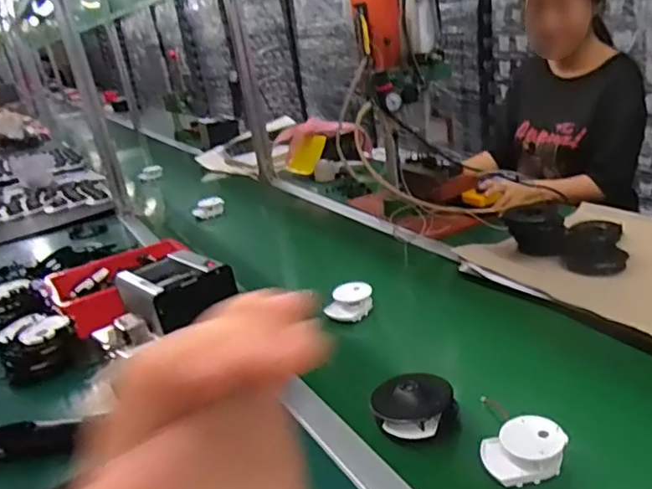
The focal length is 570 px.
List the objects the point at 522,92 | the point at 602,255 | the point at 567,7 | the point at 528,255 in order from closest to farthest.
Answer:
the point at 602,255 → the point at 528,255 → the point at 567,7 → the point at 522,92

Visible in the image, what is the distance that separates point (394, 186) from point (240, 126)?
1.173m

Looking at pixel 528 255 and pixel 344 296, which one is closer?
pixel 344 296

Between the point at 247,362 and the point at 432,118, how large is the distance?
1.237 meters

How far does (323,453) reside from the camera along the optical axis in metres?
0.555

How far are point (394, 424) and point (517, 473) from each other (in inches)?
5.66

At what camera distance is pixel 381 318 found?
139.6 centimetres

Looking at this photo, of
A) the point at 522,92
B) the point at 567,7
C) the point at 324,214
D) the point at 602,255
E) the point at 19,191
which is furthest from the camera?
the point at 19,191

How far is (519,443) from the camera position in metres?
0.556

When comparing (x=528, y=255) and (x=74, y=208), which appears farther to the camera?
(x=74, y=208)

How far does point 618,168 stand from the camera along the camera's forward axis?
4.236 feet

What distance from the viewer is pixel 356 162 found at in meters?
1.463

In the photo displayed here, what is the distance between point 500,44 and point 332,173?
1452mm

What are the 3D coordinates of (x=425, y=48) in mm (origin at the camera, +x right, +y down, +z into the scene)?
(221, -421, 1240)

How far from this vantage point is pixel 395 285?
4.590ft

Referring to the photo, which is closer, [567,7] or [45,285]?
[45,285]

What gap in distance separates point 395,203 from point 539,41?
0.506 m

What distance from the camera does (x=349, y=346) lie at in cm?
139.3

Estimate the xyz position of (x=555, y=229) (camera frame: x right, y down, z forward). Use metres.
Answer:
(0.428, -0.028, 1.023)

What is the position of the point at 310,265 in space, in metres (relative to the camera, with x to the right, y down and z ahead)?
(-0.037, 0.064, 1.714)

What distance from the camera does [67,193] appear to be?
1936 mm

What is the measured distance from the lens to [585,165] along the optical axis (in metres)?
1.327

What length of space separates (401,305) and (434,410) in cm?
75.7
